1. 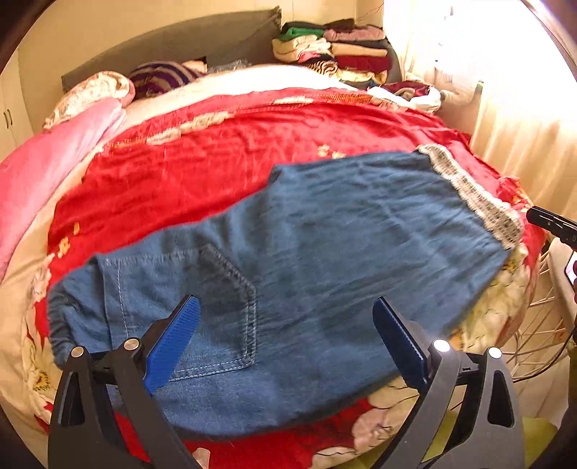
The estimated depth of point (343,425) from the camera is 11.4 cm.
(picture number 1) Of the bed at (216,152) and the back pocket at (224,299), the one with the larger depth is the bed.
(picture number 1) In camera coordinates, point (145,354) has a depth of 6.1 cm.
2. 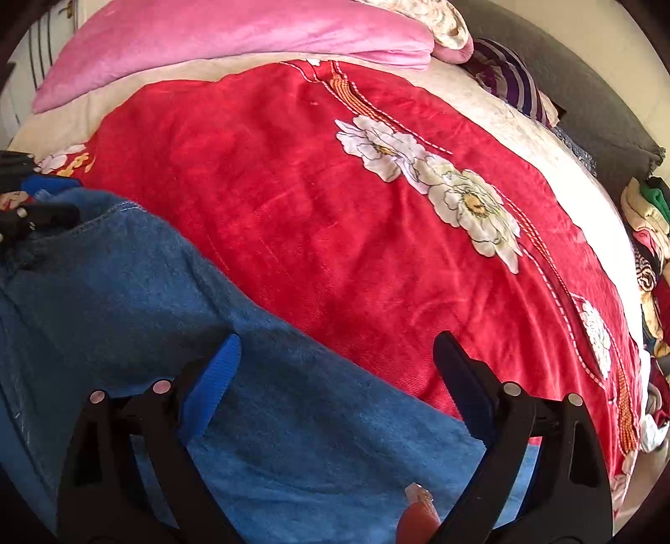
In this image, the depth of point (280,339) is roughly 10.4 cm.
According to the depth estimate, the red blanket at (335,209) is 15.2 cm from the camera.
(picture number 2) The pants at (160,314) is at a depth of 9.2 cm.
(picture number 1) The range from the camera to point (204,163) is 28.8 cm.
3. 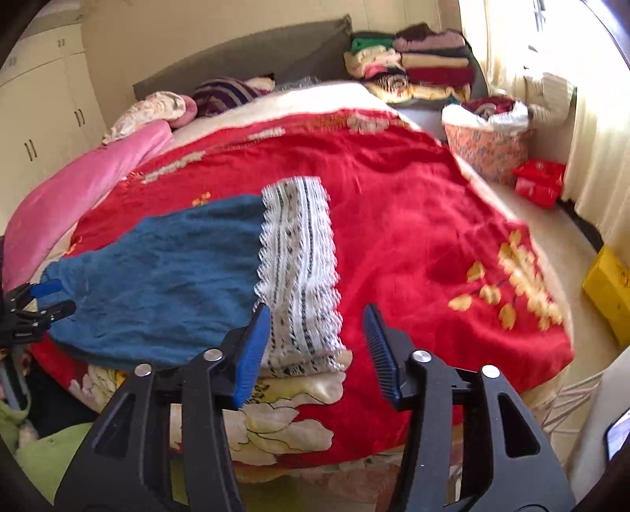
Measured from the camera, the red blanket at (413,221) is 23.7 cm away.
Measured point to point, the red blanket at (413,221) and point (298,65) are 200.6 cm apart.
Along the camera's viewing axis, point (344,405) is 12.7 cm out.
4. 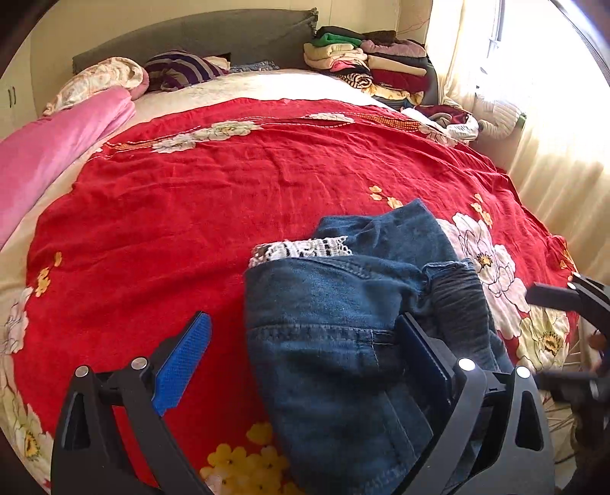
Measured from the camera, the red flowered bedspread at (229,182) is 25.0 cm away.
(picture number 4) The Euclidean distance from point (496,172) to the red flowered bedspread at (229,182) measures 56.0 cm.
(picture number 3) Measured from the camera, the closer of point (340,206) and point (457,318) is point (457,318).
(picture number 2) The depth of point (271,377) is 9.6 cm.
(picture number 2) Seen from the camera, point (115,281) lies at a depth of 8.7 cm.
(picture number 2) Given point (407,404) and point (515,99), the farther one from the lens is point (515,99).
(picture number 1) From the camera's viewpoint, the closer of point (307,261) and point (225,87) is point (307,261).
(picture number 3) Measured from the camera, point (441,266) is 19.3 cm away.
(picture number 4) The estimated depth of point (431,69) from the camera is 117.3 cm.
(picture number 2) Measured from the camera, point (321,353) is 10.5 cm away.
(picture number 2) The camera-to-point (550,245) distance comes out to 21.5 cm.
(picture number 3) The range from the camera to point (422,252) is 20.8 cm.
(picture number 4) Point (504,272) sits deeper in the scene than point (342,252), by 4.5 cm.
